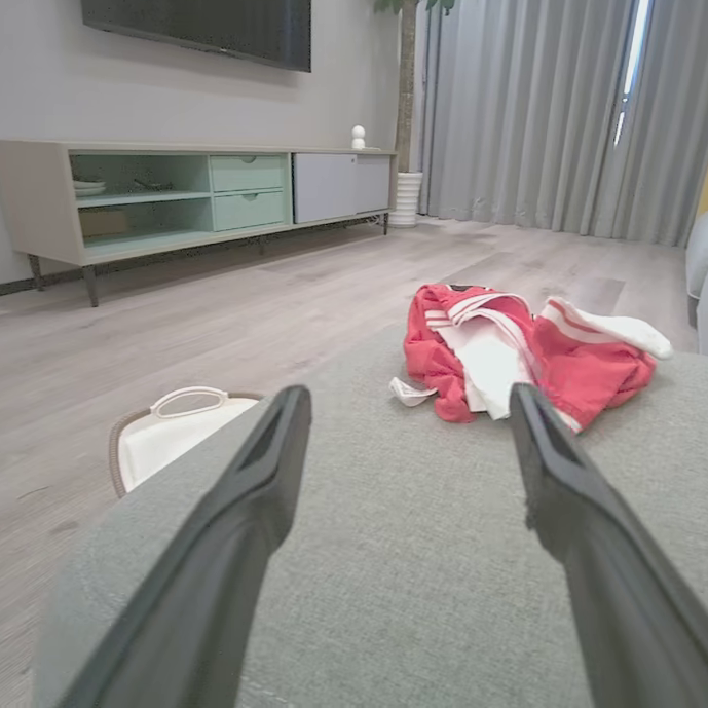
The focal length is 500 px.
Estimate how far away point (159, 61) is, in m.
1.966
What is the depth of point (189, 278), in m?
2.026
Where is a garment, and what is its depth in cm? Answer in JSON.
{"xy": [482, 346], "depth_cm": 35.9}
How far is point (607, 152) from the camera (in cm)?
344.3
